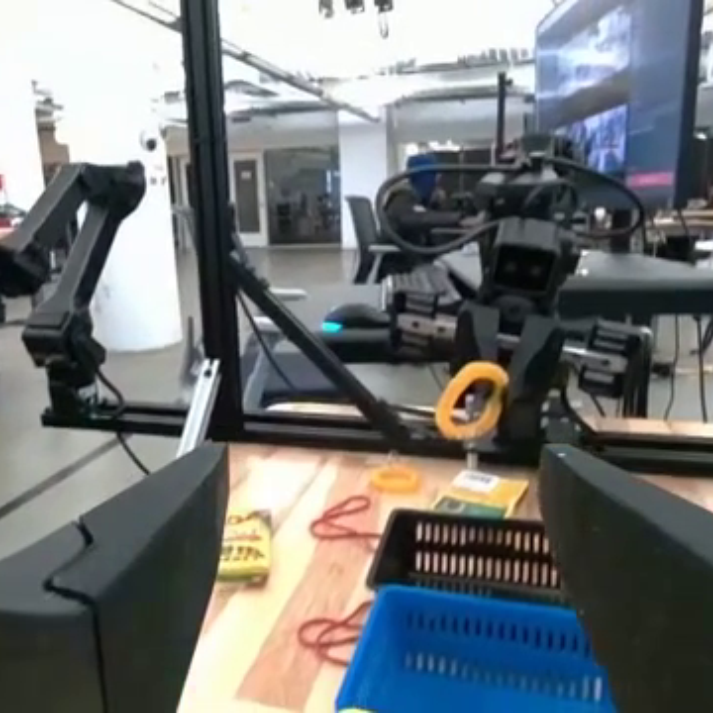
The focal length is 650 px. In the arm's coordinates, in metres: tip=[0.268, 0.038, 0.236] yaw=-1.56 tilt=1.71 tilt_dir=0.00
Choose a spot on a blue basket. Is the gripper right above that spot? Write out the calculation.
Blue basket: pixel (474, 654)
Where the gripper would land: below the image
Error right in the image ~ 0.078 m
Error up in the image ~ 0.245 m
Image right, in the arm's axes = (cos(yaw), sin(yaw)) = (cos(-1.56), sin(-1.56)) = (0.011, -1.000)
Image up, in the arm's axes = (-sin(yaw), cos(yaw)) = (1.000, 0.011)
Move = error right * image right + error up * image up = 0.078 * (0.011, -1.000) + 0.245 * (1.000, 0.011) = (0.246, -0.075) m
New position = tip + move = (0.268, 0.038) + (0.246, -0.075) = (0.514, -0.037) m
Distance to move = sqrt(0.246**2 + (-0.075)**2) = 0.257 m
Lined up (within 0.02 m)? 0.257 >= 0.02, so no
